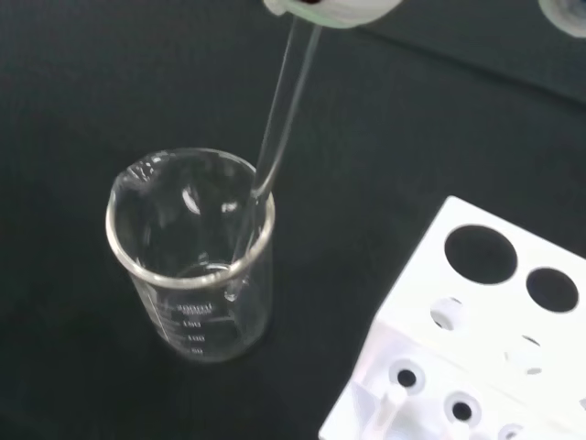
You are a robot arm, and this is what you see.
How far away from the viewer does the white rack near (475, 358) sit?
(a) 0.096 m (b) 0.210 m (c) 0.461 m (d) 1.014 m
(b) 0.210 m
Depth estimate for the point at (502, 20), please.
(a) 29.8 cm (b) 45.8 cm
(b) 45.8 cm
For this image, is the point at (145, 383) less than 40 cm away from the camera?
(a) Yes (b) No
(a) Yes
